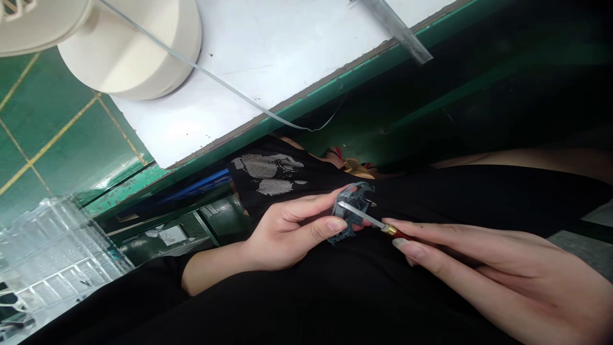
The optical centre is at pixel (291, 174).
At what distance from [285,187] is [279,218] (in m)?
0.189

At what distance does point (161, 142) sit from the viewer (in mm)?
248

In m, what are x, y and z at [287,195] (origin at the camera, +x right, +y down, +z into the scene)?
(-0.009, 0.065, 0.355)

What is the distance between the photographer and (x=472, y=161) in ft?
1.274

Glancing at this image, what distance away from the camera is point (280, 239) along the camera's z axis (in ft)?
0.508

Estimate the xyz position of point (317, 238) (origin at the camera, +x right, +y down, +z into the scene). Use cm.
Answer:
(2.6, 8.5, 15.1)

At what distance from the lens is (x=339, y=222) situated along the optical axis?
14.4 cm

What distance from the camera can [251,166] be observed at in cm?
38.7

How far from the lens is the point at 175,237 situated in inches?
53.12

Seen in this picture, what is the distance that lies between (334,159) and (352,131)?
32.0 cm

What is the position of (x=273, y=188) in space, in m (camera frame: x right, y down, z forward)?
(-0.043, 0.046, 0.359)

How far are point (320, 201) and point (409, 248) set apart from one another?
9.4 cm

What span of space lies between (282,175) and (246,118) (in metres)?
0.200

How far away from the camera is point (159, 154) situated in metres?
0.254

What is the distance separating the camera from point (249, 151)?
1.324ft

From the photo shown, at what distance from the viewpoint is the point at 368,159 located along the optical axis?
874mm
